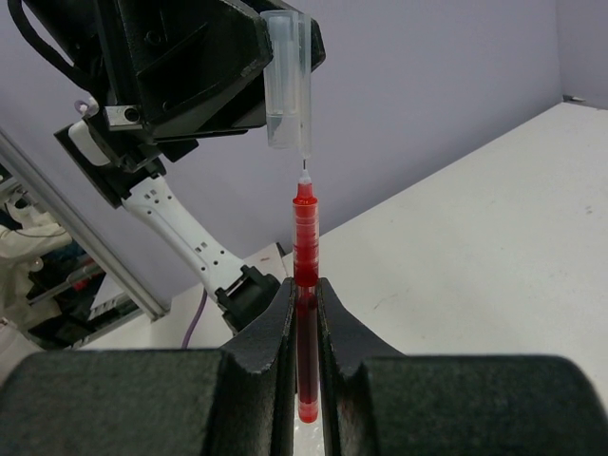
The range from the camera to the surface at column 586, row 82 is 77.5 cm.
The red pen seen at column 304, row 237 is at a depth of 13.4 cm.
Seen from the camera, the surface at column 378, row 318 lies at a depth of 56.0 cm.
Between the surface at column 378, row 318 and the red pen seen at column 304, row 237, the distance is 45.6 cm.
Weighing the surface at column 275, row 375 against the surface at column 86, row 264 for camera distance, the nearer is the surface at column 275, row 375.
